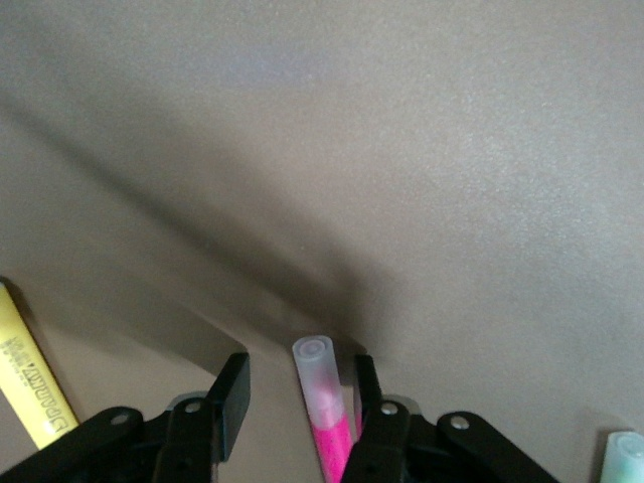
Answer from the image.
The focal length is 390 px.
**Question:** Q: distance between pixel x=357, y=286 and pixel x=269, y=67, in inches?
**Answer:** 3.0

**Question:** Is the gap between the camera and the yellow marker near x=30, y=388 smaller than 3 inches? Answer yes or no.
**Answer:** no

**Question:** Taking depth into account, what's the distance between the yellow marker near x=30, y=388 and pixel x=86, y=206, in inches?
**Answer:** 3.1

